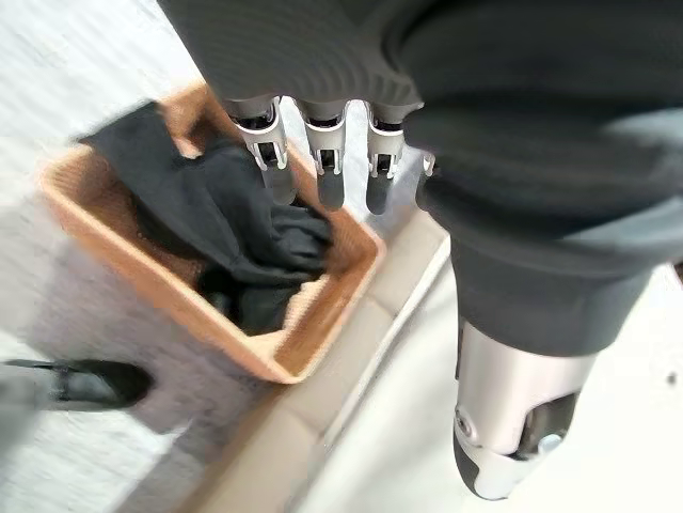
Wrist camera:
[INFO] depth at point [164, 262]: 17.7 inches
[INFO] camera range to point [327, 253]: 22.8 inches
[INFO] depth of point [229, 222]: 16.9 inches
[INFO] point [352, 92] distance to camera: 3.0 inches
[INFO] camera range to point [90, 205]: 16.5 inches
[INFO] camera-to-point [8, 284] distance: 18.4 inches
